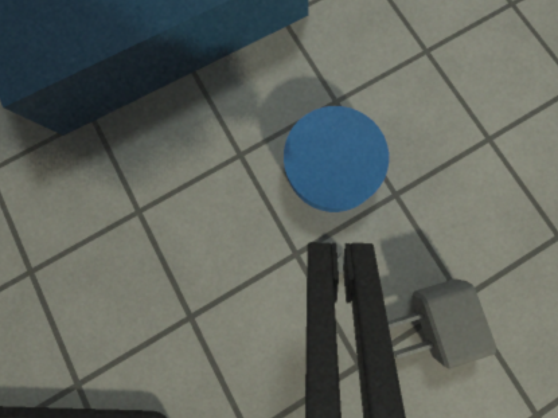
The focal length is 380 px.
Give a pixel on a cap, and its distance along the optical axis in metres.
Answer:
[335, 159], 0.173 metres

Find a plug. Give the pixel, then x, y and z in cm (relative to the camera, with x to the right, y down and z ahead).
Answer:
(449, 324), at (7.2, 4.8, 15.9)

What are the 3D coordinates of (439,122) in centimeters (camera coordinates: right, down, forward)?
(8.5, -4.6, 18.9)

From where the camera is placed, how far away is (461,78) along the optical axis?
0.191 meters

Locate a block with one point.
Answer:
(143, 11)

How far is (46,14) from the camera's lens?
0.549 feet

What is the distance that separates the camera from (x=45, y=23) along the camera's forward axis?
16.7 cm

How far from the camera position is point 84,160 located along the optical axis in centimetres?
20.2

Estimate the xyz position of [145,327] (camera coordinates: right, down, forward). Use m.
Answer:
(-0.062, 0.055, 0.191)

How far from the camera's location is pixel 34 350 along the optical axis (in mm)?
194

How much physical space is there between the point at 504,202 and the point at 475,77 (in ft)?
0.225

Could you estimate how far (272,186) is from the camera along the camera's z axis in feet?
0.633

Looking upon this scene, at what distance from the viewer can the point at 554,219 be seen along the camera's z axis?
180 mm

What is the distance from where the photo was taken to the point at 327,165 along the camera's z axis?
0.567 ft
